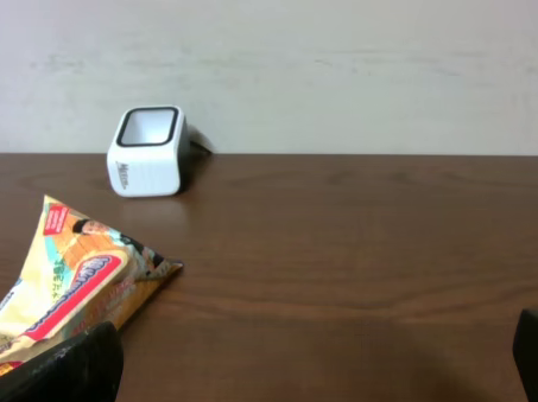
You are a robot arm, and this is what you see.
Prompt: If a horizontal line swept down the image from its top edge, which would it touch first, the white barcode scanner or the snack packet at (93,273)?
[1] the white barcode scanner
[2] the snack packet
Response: 1

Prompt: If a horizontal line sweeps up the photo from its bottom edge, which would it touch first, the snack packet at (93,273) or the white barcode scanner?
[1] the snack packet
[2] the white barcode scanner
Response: 1

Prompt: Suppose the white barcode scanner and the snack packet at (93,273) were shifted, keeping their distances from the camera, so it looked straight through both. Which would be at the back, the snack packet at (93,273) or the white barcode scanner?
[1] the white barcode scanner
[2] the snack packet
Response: 1

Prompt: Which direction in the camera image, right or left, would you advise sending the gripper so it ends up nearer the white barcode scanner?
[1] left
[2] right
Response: 1

